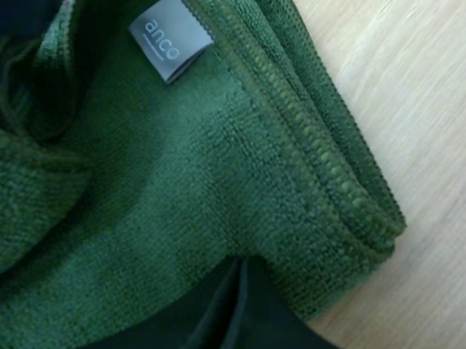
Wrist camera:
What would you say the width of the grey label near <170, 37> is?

25 millimeters.

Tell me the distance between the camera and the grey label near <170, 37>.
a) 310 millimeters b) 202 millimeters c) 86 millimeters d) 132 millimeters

d)

